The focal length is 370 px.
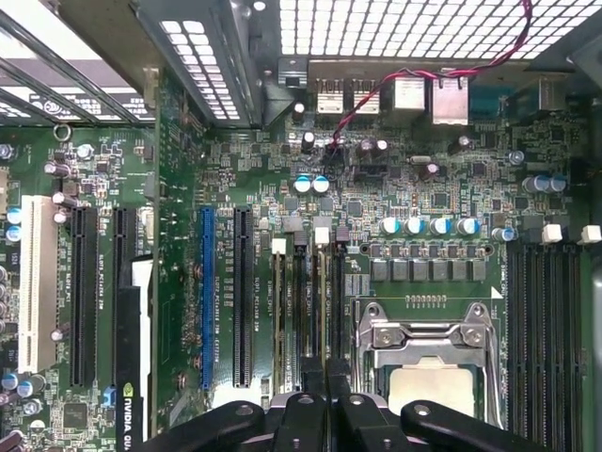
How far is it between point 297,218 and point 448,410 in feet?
0.380

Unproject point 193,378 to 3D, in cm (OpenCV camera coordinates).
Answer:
(-4.7, 6.5, 16.6)

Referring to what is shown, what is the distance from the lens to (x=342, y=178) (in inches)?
7.75

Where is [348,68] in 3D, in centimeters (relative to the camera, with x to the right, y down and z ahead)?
(2.2, -7.4, 16.8)

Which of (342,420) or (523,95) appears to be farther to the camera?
(523,95)

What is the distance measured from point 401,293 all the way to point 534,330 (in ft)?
0.235

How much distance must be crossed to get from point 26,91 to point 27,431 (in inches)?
6.57

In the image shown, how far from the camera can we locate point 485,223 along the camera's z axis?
0.650ft

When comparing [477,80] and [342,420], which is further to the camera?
[477,80]

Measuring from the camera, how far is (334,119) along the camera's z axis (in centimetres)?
19.0

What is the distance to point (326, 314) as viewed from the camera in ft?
0.630

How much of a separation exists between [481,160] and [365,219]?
0.071 metres

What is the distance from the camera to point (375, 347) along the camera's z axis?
0.190 m

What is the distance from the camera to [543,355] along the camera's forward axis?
19.4 centimetres

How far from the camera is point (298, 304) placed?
0.631ft

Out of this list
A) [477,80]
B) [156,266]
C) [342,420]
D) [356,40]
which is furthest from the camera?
[477,80]

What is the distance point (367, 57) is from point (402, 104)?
0.026 metres

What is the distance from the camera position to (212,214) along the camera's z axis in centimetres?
19.1

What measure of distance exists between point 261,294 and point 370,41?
0.127 m

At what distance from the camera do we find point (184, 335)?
15.1 cm

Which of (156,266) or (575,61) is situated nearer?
(156,266)

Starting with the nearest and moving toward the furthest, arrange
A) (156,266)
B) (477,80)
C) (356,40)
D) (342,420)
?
1. (342,420)
2. (156,266)
3. (356,40)
4. (477,80)

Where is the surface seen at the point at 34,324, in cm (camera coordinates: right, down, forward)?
(-12.7, 4.4, 17.6)
